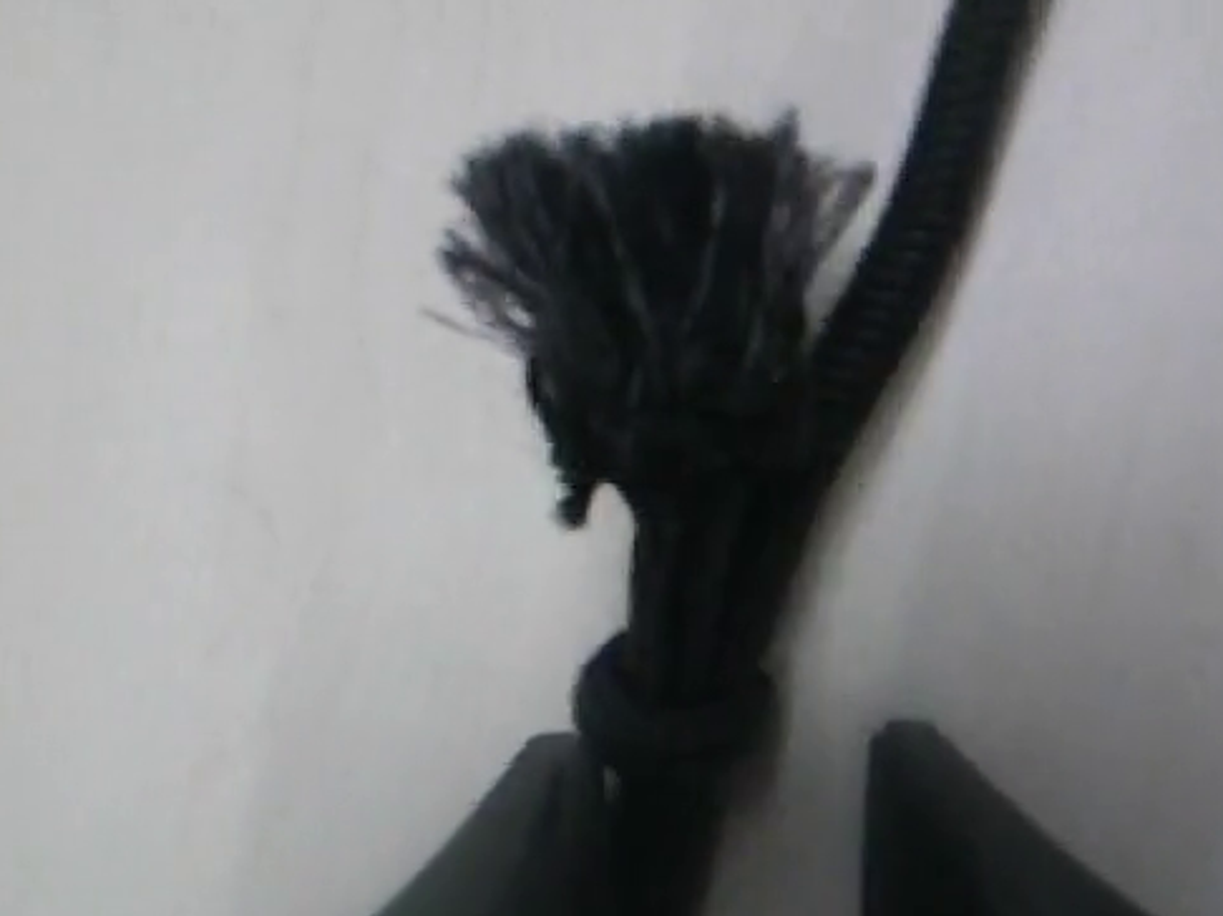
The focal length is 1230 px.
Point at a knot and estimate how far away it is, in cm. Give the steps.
Pixel: (632, 731)
Opposite edges: (575, 690), (757, 738)
Size in the image = √((757 - 575)² + (738 - 690)²) = 188 px
Real size ≈ 2.1 cm
Distance = focal length · real size / size in the image = 1230 · 2.1 / 188 = 13.7 cm
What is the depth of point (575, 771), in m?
0.106
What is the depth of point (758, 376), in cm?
12.0
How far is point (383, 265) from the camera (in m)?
0.156
